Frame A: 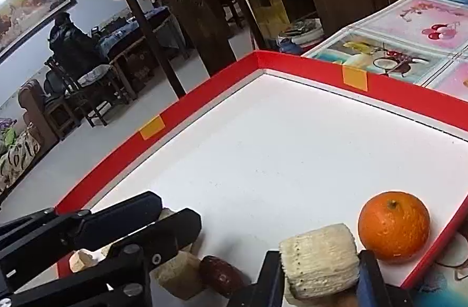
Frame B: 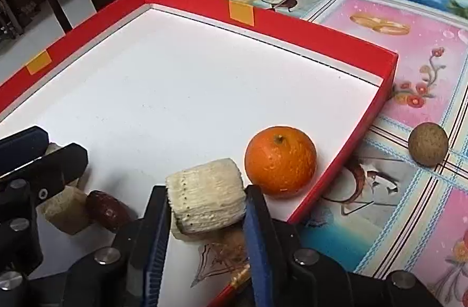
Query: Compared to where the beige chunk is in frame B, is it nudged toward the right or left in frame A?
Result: Right
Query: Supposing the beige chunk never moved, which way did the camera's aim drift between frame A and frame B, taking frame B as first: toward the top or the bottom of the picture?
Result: The top
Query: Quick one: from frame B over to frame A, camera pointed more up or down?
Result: Up
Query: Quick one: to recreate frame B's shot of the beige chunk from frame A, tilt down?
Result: Yes
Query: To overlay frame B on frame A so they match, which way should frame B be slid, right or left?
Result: Right
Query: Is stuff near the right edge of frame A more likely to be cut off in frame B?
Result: No
